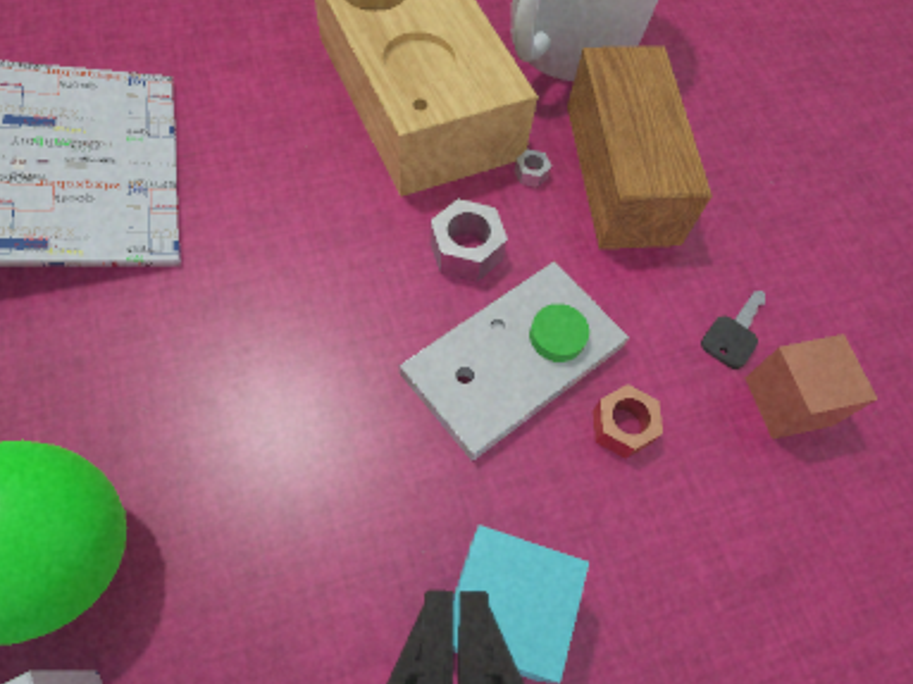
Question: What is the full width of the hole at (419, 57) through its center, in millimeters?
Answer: around 35 mm

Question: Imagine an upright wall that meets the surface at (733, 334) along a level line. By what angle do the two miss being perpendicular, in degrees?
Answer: around 0 deg

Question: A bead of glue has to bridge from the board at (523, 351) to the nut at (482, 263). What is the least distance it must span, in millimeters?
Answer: around 17 mm

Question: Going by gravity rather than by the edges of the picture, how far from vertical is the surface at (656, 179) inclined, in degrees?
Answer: around 90 deg

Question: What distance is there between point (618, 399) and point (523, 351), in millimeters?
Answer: around 46 mm

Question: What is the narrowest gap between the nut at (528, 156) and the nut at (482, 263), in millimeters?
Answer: around 34 mm

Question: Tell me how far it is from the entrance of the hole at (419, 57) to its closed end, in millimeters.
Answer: around 5 mm

